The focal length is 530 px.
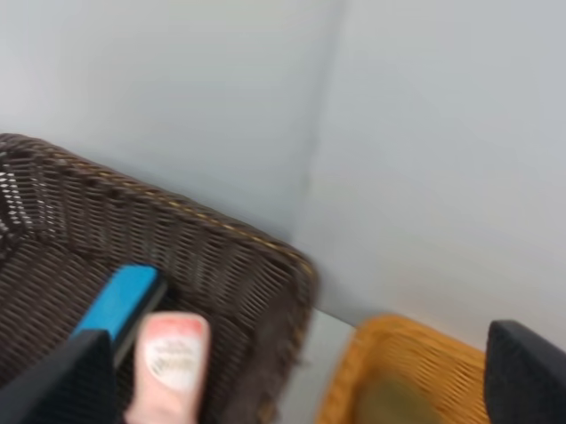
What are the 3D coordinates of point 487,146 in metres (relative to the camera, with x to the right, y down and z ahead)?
(0.098, -0.031, 0.259)

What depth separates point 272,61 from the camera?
0.933ft

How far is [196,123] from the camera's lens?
0.357 m

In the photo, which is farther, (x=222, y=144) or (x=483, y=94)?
(x=222, y=144)

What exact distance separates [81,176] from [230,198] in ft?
0.379

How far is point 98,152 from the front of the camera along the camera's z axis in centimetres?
43.9

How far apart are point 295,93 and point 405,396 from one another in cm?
23.4

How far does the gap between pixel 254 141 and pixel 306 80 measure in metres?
0.070

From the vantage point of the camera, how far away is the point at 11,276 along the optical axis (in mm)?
446

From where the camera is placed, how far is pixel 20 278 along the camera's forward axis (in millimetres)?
446

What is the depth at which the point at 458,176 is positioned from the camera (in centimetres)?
28.0

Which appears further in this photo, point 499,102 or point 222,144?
point 222,144

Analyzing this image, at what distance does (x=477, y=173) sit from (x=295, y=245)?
0.543 feet

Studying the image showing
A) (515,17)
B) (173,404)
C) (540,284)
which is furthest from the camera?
(173,404)

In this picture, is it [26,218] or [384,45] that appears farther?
[26,218]

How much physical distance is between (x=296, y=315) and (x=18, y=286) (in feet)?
0.770

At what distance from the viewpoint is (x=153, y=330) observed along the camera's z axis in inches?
16.22

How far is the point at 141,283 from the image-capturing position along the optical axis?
43.4 cm

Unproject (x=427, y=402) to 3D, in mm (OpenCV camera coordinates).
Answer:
(108, 143, 405)

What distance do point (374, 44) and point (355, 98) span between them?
1.34 inches

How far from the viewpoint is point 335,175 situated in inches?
12.78

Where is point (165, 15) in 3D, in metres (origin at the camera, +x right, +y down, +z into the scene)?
(-0.064, -0.108, 0.299)

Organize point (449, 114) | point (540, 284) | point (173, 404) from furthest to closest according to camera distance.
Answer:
point (173, 404) > point (540, 284) > point (449, 114)
